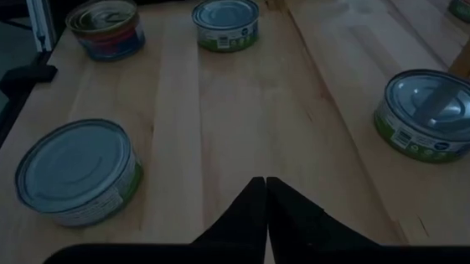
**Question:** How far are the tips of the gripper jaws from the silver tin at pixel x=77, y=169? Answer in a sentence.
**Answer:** The gap is 0.164 meters.

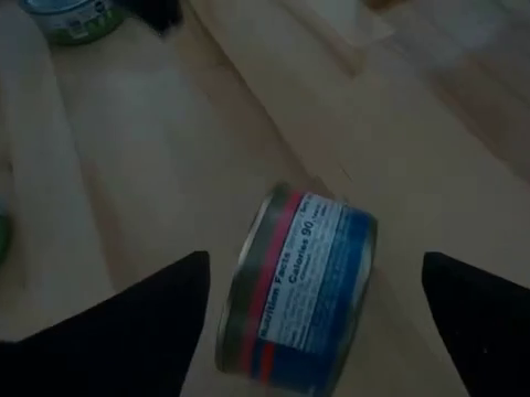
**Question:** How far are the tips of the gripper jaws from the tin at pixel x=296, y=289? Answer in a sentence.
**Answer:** The gap is 0.017 meters.

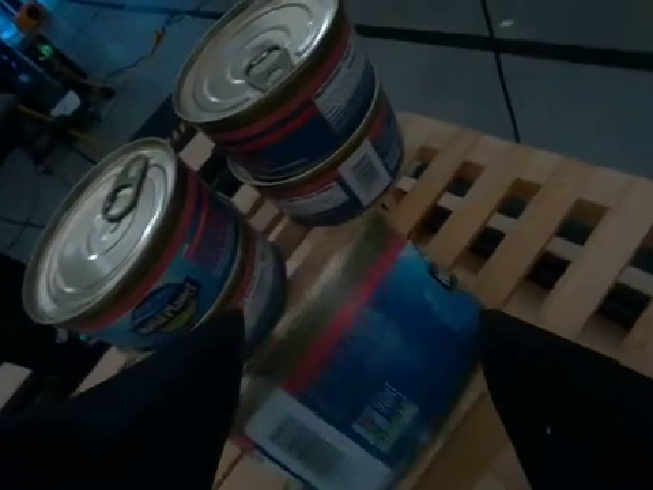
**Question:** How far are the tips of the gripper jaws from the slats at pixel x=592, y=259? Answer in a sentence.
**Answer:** The gap is 0.101 meters.

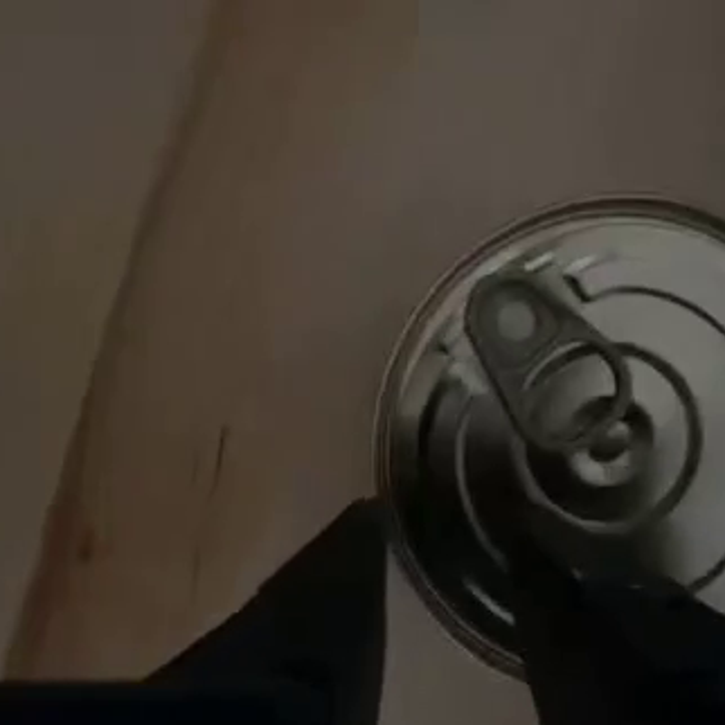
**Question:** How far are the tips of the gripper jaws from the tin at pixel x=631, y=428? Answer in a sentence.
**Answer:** The gap is 0.067 meters.

